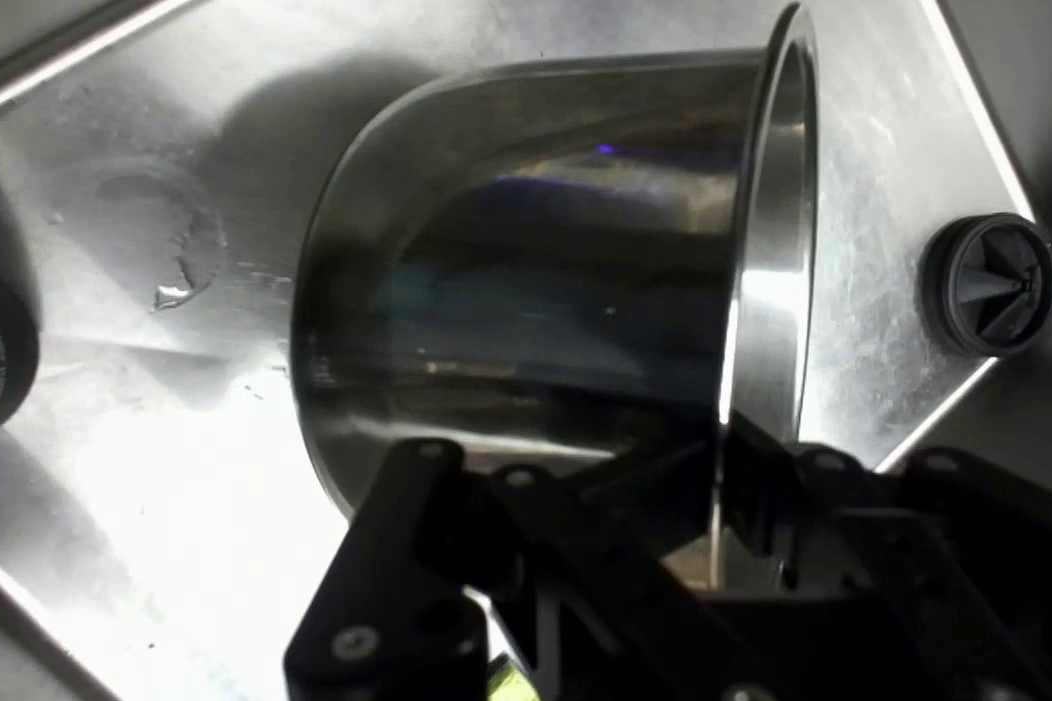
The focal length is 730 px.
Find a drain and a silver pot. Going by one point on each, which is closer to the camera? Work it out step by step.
Drain: pixel (994, 285), depth ≈ 41.6 cm
Silver pot: pixel (538, 270), depth ≈ 14.8 cm
Comparison: 14.8 < 41.6
Closer to the camera: silver pot
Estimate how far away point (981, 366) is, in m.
0.437
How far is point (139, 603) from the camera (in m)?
0.299
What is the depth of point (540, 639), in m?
0.107
